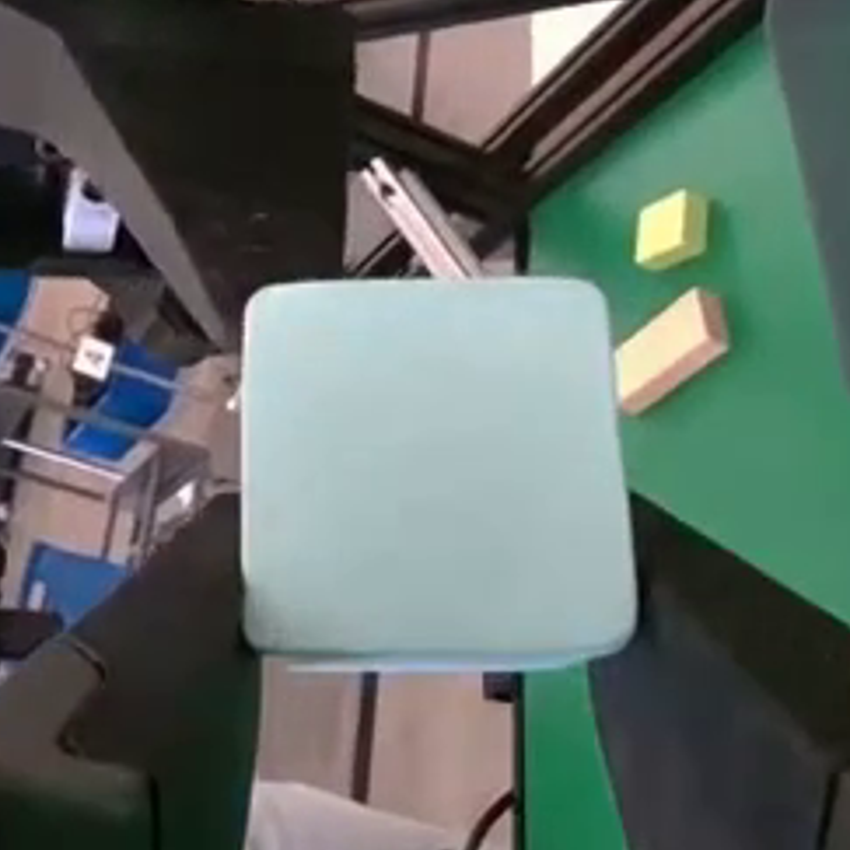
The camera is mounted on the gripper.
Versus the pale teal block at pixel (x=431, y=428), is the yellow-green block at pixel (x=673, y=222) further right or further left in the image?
right
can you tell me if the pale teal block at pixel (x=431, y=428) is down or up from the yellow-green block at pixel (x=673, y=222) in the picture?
down
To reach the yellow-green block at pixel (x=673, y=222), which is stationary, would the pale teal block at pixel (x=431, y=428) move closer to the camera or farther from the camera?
farther
